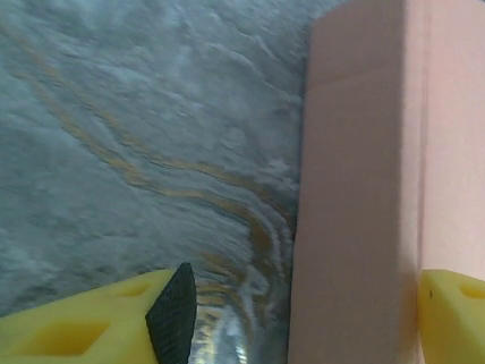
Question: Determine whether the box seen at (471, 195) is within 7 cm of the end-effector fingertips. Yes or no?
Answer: Yes.

